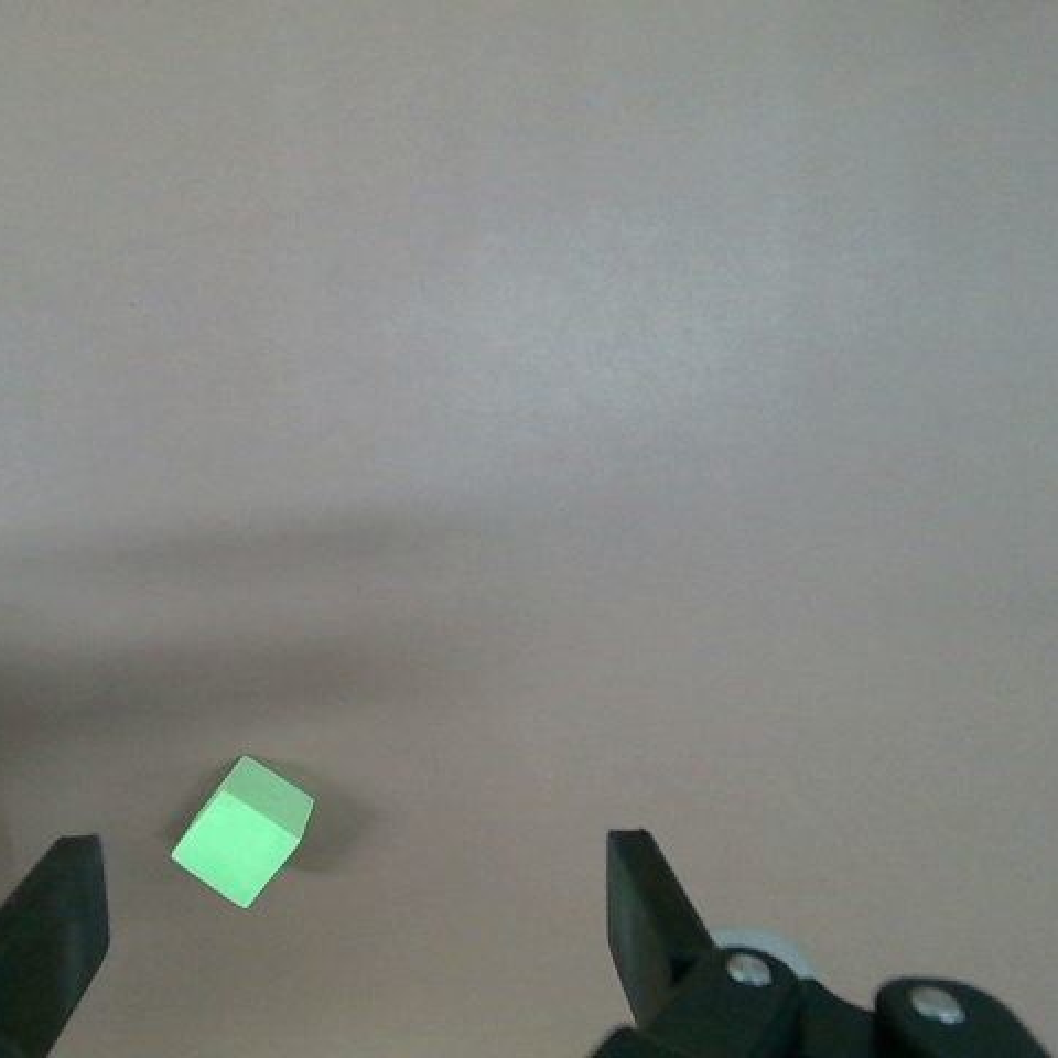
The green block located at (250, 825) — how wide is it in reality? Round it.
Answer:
~0.06 m
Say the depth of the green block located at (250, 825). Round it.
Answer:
~0.53 m
